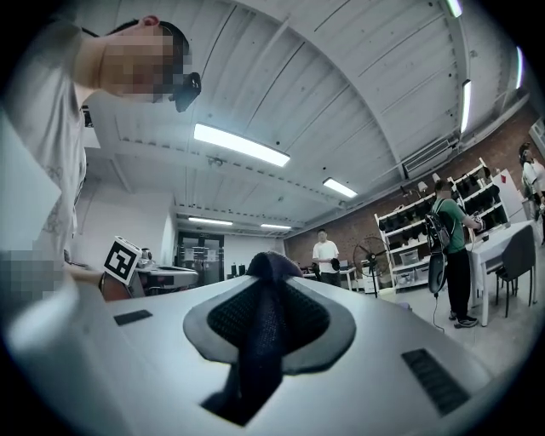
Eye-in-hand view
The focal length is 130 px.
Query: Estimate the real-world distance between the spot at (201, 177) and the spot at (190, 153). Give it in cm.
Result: 65.0 cm
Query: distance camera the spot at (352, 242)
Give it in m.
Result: 3.813 m
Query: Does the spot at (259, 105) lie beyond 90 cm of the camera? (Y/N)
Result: Y
